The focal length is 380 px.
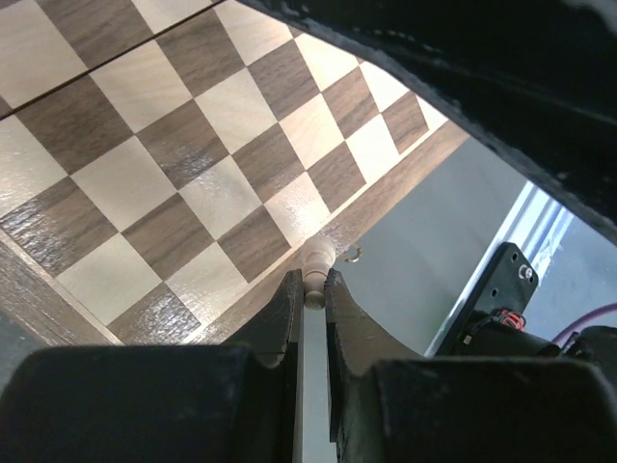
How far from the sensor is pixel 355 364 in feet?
0.202

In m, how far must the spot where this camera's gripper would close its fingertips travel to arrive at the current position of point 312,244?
0.028

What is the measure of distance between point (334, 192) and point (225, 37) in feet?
0.315

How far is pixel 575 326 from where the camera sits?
0.427 meters

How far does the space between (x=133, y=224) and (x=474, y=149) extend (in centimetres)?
26.3

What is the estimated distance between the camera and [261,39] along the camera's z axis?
0.595 feet

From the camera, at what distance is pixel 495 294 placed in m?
0.340

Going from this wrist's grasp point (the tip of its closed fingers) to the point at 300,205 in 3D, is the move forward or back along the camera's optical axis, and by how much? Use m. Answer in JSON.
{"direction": "forward", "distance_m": 0.057}

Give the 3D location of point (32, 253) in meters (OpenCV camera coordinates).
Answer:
(-0.112, 0.008, 0.148)

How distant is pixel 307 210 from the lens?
209 millimetres

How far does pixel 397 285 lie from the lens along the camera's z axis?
28.8 cm

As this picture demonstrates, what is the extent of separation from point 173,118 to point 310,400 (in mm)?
203

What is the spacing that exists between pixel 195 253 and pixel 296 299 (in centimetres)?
8.7

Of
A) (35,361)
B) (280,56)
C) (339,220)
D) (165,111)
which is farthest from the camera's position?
(339,220)

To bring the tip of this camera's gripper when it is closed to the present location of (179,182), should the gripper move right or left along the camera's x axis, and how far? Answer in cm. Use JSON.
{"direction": "left", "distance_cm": 6.2}

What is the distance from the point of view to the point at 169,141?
0.549 ft

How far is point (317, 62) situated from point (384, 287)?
0.535ft

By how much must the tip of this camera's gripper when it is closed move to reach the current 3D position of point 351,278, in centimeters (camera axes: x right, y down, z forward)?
(2.6, 1.3, 11.4)

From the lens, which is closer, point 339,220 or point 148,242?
point 148,242

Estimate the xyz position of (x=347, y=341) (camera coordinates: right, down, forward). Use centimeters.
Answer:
(0.7, 2.3, 7.9)

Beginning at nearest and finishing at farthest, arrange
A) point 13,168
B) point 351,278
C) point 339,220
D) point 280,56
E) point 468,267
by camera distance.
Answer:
point 13,168 → point 280,56 → point 339,220 → point 351,278 → point 468,267

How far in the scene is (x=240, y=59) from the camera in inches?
7.00

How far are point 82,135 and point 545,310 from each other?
437 mm

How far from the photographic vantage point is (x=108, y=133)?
0.509ft

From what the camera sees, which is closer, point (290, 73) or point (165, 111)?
point (165, 111)

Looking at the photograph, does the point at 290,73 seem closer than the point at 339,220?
Yes

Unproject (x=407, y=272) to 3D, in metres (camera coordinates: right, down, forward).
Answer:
(0.072, 0.031, 0.290)
